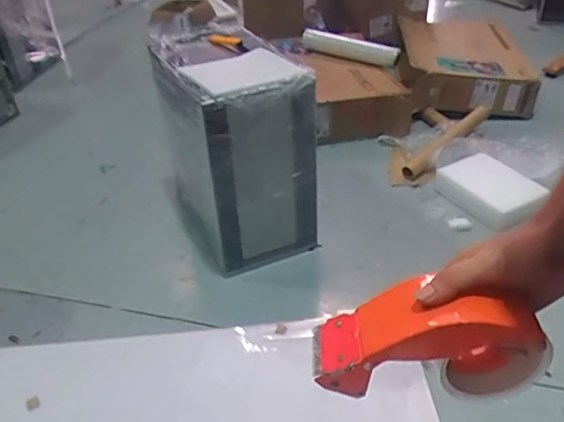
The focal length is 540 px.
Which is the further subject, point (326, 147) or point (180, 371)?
point (326, 147)

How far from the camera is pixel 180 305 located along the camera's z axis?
5.189 feet

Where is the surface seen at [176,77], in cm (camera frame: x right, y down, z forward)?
(-28.3, -35.9, 145.0)

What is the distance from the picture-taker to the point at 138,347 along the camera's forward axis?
2.546ft

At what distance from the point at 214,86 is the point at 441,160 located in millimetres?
998

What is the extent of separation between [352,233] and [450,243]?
0.347 m

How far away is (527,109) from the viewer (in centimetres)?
220.2

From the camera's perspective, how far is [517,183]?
187.9 cm

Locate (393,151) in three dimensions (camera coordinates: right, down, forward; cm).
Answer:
(42.8, -22.7, 207.1)

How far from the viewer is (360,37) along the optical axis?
2.558 meters

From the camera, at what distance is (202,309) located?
1587mm

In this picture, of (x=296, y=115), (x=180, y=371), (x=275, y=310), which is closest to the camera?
(x=180, y=371)

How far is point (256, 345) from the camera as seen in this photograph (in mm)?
745

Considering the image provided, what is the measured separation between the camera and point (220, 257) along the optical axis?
1.590m

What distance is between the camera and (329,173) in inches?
76.22

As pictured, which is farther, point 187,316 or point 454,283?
point 187,316

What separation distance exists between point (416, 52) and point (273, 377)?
192.3 centimetres

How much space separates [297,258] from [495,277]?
4.416 feet

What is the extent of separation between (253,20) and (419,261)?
1262 millimetres

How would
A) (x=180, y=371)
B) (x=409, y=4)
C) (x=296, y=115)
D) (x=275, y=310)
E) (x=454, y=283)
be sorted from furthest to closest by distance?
(x=409, y=4), (x=275, y=310), (x=296, y=115), (x=180, y=371), (x=454, y=283)

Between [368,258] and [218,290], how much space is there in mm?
490

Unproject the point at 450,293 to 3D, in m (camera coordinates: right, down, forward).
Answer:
(0.125, 0.062, 0.404)

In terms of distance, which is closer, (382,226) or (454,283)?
(454,283)
